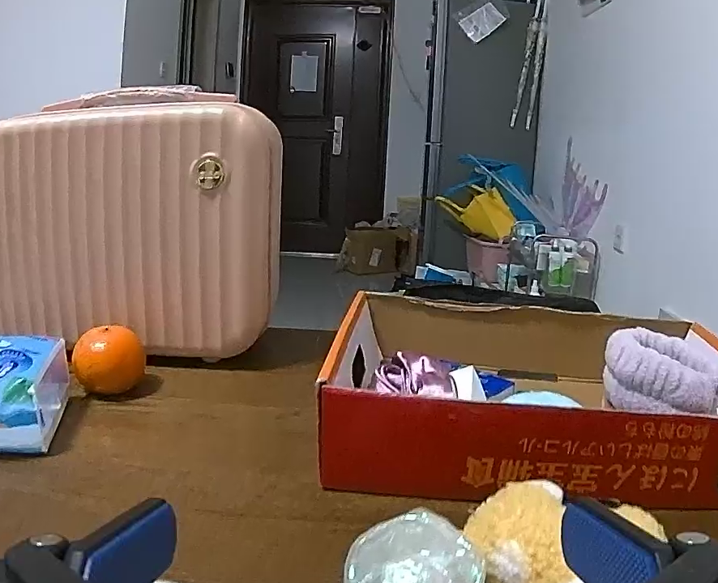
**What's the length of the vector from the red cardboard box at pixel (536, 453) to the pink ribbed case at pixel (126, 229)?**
around 38.9 cm

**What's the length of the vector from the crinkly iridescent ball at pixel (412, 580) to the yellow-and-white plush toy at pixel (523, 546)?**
around 6.1 cm

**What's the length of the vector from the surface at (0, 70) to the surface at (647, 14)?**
around 282.8 cm

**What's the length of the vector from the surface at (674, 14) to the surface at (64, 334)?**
around 172.5 cm

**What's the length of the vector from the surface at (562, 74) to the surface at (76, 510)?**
around 276.1 cm

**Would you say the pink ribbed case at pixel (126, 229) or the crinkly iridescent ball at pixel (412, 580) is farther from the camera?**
the pink ribbed case

